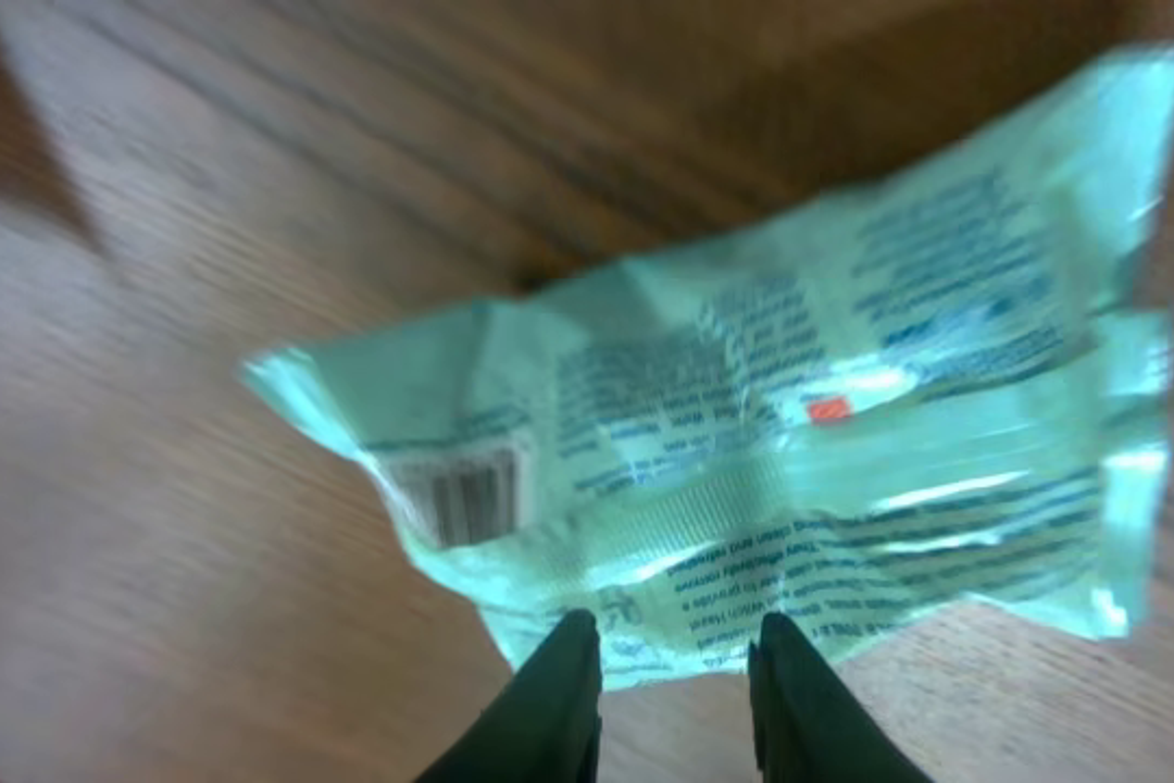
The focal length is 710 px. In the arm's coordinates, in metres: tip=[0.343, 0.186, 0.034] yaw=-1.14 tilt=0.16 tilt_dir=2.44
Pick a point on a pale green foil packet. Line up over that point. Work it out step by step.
Pale green foil packet: pixel (814, 420)
Spot straight below the gripper: (693, 539)
Offset right in the picture ≈ 0.018 m
Offset up in the picture ≈ 0.019 m
Picture right, in the arm's axes = (cos(yaw), sin(yaw)) = (cos(-1.14), sin(-1.14)) = (0.418, -0.909)
Picture up, in the arm's axes = (-sin(yaw), cos(yaw)) = (0.909, 0.418)
Move = offset right × picture right + offset up × picture up = 0.018 × (0.418, -0.909) + 0.019 × (0.909, 0.418) = (0.025, -0.008) m
Goal = tip + move = (0.343, 0.186) + (0.025, -0.008) = (0.368, 0.178) m
Distance to move = √(0.025² + (-0.008)²) = 0.026 m
Lined up before the move (within 0.02 m)? 0.026 ≥ 0.02, so no
